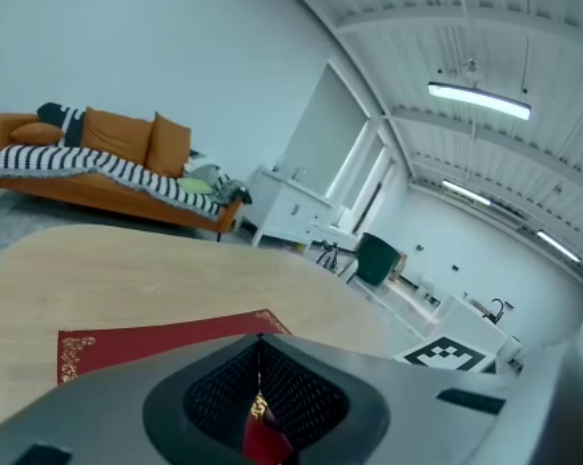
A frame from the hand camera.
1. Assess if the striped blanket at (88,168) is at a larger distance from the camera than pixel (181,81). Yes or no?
no
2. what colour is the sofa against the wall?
the sofa is a brownish orange.
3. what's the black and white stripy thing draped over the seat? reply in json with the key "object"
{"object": "blanket"}
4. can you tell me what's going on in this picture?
it's a tilted view from a gripper over a light wooden table with a flat red item with gold corner patterns on it, in a bright white room with a sofa, a white cabinet and ceiling strip lights behind.
